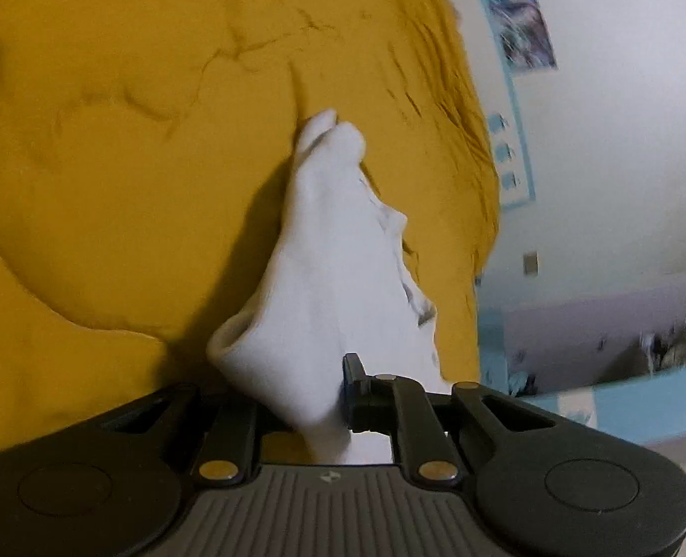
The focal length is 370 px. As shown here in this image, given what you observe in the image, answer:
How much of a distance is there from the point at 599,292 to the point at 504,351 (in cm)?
81.6

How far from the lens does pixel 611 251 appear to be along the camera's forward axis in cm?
189.9

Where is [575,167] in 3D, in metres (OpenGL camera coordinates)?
(1.311, 0.612, -1.751)

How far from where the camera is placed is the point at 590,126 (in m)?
1.612

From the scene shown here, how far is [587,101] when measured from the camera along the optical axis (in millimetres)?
1551

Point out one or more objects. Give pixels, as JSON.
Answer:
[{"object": "yellow cover", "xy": [51, 88]}, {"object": "mustard-yellow cover", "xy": [117, 188]}, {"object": "small white garment", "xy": [327, 279]}, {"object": "light blue box", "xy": [652, 404]}]

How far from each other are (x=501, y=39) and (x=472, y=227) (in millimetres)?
1046

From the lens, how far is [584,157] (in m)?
1.705

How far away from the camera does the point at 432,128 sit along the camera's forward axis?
1246 mm

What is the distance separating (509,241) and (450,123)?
91.9 cm

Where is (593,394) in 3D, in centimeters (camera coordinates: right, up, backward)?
(128.2, -59.3, -154.4)

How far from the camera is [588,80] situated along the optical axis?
1.490 meters

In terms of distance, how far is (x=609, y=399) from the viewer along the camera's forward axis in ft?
4.829

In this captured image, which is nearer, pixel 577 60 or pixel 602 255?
pixel 577 60

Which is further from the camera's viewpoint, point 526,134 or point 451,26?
point 526,134

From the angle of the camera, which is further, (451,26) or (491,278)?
(491,278)

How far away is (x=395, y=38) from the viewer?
0.973 meters

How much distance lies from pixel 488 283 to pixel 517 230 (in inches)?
15.76
